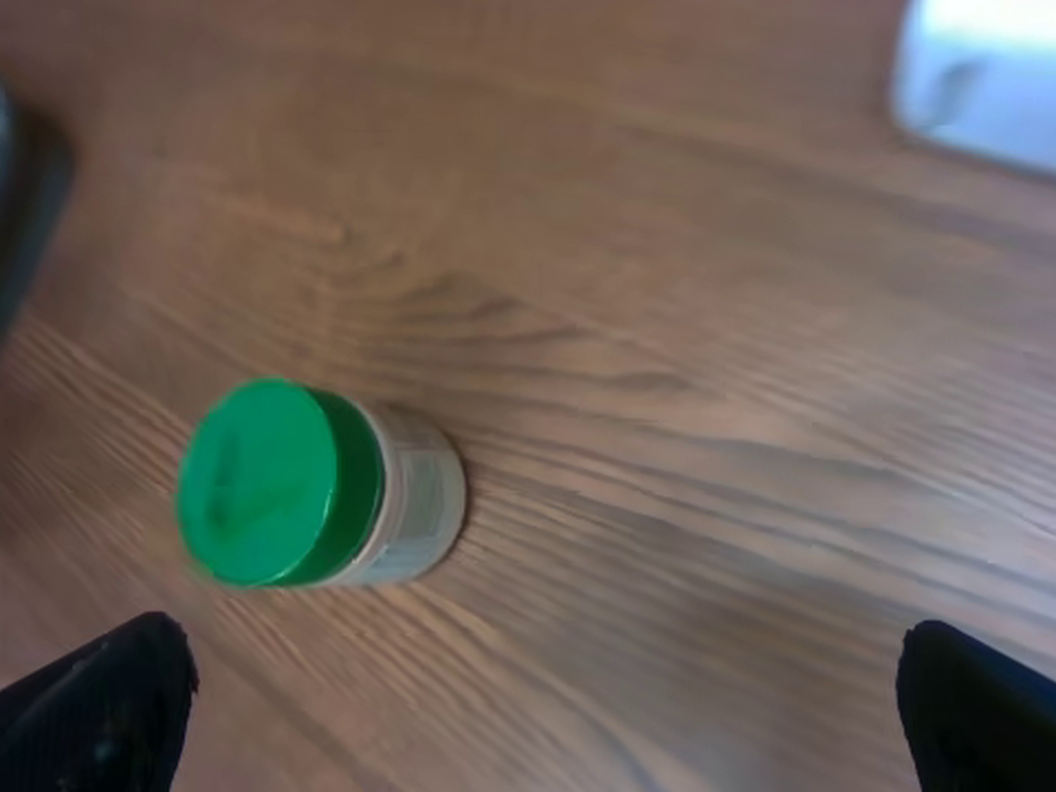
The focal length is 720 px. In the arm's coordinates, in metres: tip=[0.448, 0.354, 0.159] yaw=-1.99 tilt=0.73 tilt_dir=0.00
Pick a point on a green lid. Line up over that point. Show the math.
Green lid: at (284, 465)
Where the gripper would land: (724, 597)
Error right in the picture ≈ -0.117 m
Error up in the picture ≈ 0.040 m
Picture right, in the arm's axes = (cos(yaw), sin(yaw)) = (cos(-1.99), sin(-1.99)) = (-0.407, -0.913)
Picture up, in the arm's axes = (-sin(yaw), cos(yaw)) = (0.913, -0.407)
Move = error right × picture right + error up × picture up = -0.117 × (-0.407, -0.913) + 0.040 × (0.913, -0.407) = (0.084, 0.091) m
New position = tip + move = (0.448, 0.354) + (0.084, 0.091) = (0.532, 0.445) m
Distance to move = √(0.084² + 0.091²) = 0.124 m
Lined up before the move (within 0.02 m)? 0.124 ≥ 0.02, so no
